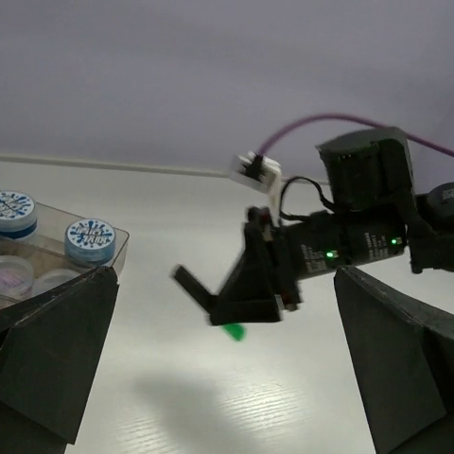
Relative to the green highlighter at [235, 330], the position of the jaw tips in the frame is higher.
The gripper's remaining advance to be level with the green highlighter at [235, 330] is 9.4 cm.
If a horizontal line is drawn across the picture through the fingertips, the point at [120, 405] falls below it.
